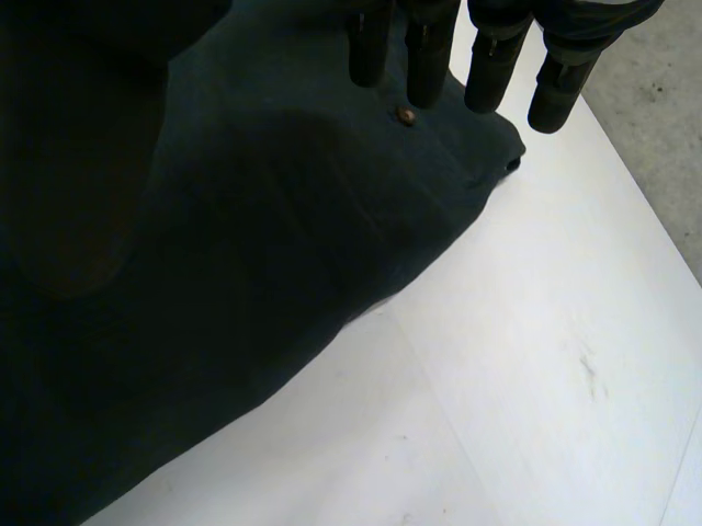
(1) Could you work out the distance between the spot at pixel [303, 227] and the spot at pixel [455, 258], in centimetres? Round it.
Solution: ~12 centimetres
(2) What's the length of the vector from the spot at pixel [468, 210] to the spot at pixel [258, 495], in centimetres? Round it.
Solution: Best guess: 22 centimetres.
(3) how far between the spot at pixel [652, 67] and the spot at pixel [225, 511]
Report lengths in centimetres. Round it.
Solution: I'd say 69 centimetres.
(4) Which is further off, the spot at pixel [258, 495] or the spot at pixel [468, 210]?
Solution: The spot at pixel [468, 210] sits farther back.
